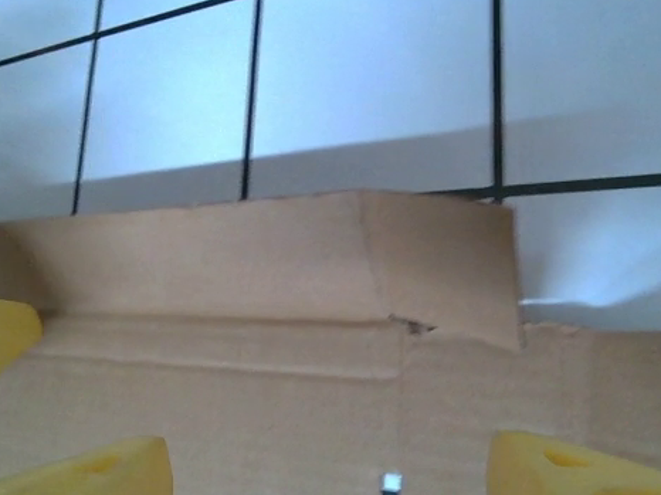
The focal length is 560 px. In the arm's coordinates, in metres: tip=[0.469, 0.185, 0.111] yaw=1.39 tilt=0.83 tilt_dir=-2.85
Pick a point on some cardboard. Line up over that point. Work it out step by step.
Cardboard: pixel (311, 346)
Going straight down, the gripper lands at: (461, 432)
Gap right in the image ≈ -0.052 m
Gap up in the image ≈ 0.029 m
Image right, in the arm's axes = (cos(yaw), sin(yaw)) = (cos(1.39), sin(1.39)) = (0.180, 0.984)
Image up, in the arm's axes = (-sin(yaw), cos(yaw)) = (-0.984, 0.180)
Move = gap right · image right + gap up · image up = -0.052 · (0.180, 0.984) + 0.029 · (-0.984, 0.180) = (-0.038, -0.046) m
Target = tip + move = (0.469, 0.185) + (-0.038, -0.046) = (0.431, 0.139) m
Distance to move = √((-0.038)² + (-0.046)²) = 0.060 m
Already lined up (within 0.02 m)? 0.060 ≥ 0.02, so no
